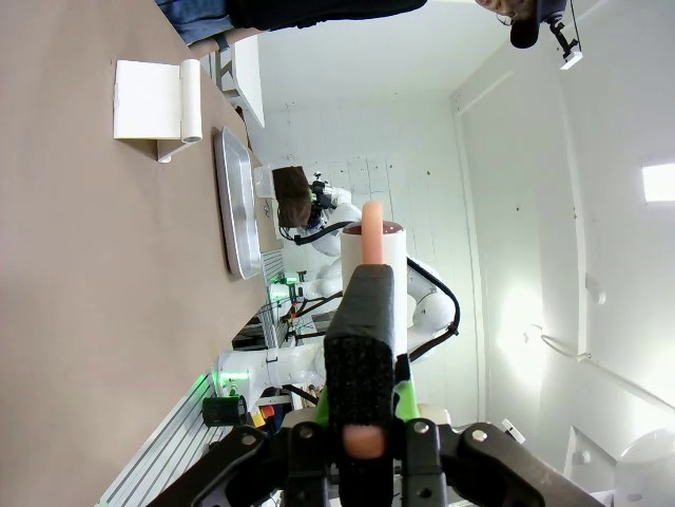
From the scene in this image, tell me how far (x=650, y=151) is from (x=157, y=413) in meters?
2.252

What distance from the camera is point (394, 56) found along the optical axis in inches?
118.64

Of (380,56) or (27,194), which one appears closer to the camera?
(27,194)

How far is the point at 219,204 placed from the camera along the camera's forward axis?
0.813 m

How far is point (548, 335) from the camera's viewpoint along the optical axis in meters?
2.687

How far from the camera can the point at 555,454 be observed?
8.417ft

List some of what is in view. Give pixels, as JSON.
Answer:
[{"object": "dark block", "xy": [358, 329]}]

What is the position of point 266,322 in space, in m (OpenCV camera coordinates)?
(-0.410, 0.366, 2.166)

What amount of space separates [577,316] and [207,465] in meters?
2.816

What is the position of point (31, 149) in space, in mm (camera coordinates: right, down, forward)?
(-244, -87, 225)

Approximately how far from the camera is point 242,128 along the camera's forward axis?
1.156 m

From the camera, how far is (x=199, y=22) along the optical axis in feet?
2.295

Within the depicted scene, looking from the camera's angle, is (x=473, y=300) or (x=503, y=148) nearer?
(x=503, y=148)

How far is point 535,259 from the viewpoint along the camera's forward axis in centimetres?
280.7

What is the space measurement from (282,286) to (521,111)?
224.4 centimetres

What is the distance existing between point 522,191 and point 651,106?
1495 millimetres

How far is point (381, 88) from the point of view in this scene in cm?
360.9
